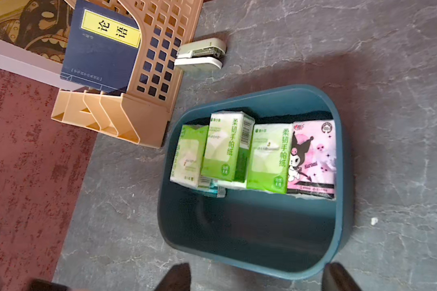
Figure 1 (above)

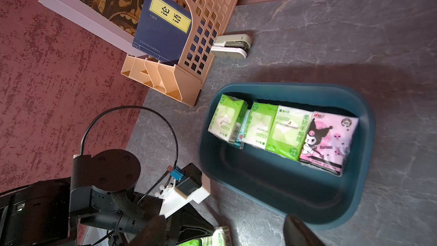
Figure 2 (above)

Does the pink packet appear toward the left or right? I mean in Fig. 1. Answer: right
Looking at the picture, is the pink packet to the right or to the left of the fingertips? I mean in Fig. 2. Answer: right
